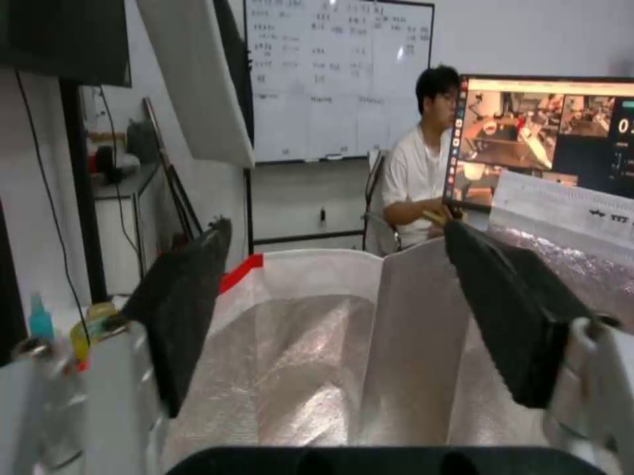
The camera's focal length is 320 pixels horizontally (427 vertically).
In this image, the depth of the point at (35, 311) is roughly 32.0 inches.
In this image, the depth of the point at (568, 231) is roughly 8.3 inches.
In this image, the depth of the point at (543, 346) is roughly 3.1 inches.
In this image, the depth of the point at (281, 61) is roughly 96.2 inches.
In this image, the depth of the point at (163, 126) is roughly 96.7 inches.
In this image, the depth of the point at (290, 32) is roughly 94.7 inches.
